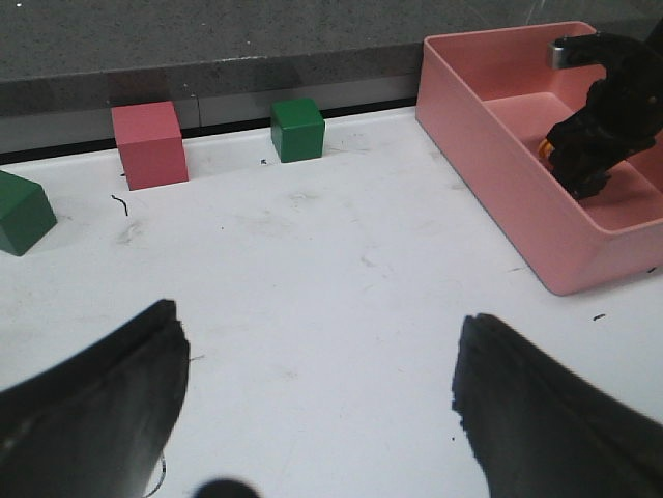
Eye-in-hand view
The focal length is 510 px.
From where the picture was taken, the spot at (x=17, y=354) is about 39.2 cm away.
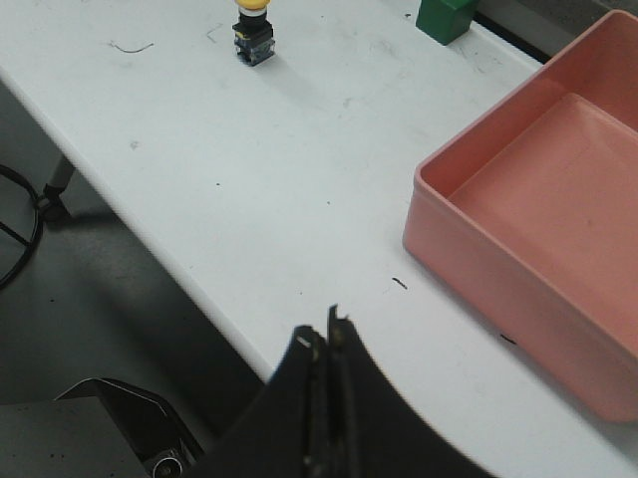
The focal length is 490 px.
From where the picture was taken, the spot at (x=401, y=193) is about 47.4 cm away.
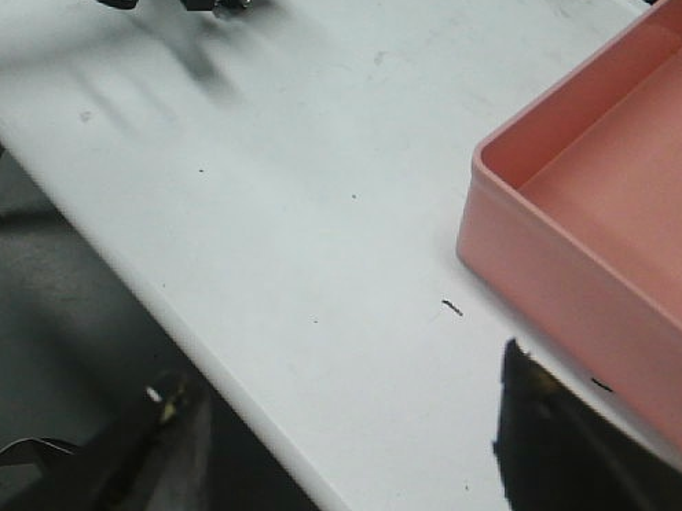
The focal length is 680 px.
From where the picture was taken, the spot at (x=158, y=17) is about 52.8 cm away.
